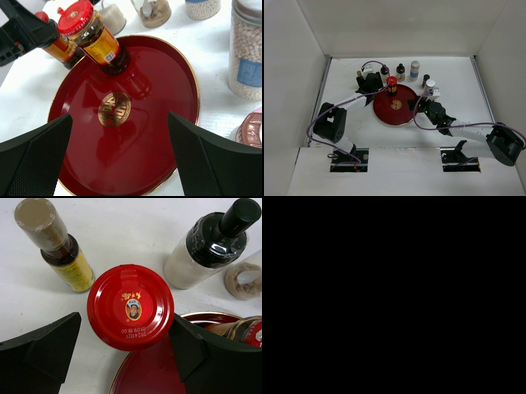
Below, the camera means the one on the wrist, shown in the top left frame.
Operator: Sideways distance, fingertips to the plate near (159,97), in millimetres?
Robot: 62 millimetres to the right, approximately.
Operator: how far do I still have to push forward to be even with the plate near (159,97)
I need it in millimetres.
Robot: It's 96 millimetres.
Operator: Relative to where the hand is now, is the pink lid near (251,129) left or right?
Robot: Pretty sure it's right.
